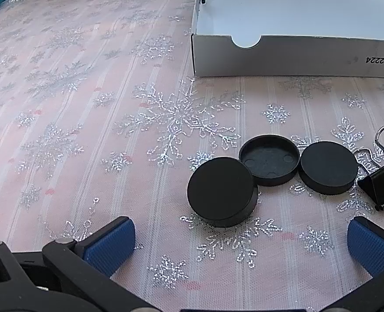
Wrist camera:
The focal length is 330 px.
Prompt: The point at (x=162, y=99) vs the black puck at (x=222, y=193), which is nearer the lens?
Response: The black puck at (x=222, y=193).

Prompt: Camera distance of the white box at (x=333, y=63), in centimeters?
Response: The camera is 22 centimeters from the white box at (x=333, y=63).

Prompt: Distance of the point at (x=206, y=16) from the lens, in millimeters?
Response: It's about 310 millimeters away.

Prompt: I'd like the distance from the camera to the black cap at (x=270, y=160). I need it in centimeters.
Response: Looks like 18 centimeters.

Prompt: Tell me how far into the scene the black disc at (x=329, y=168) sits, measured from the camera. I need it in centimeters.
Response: Its depth is about 16 centimeters.

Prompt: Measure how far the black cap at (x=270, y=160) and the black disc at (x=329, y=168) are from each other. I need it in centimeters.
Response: I get 3 centimeters.

